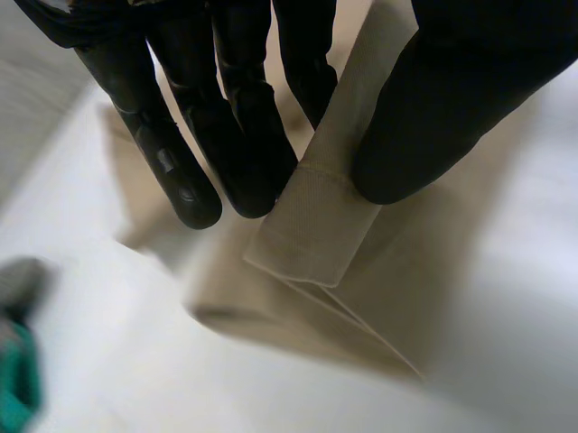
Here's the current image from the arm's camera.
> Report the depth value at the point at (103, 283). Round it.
Approximately 0.33 m.
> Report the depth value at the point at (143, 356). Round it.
Approximately 0.26 m.
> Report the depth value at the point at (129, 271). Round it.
Approximately 0.32 m.
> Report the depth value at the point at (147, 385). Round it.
Approximately 0.24 m.
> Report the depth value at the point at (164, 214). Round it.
Approximately 0.33 m.
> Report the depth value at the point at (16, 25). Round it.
Approximately 0.60 m.
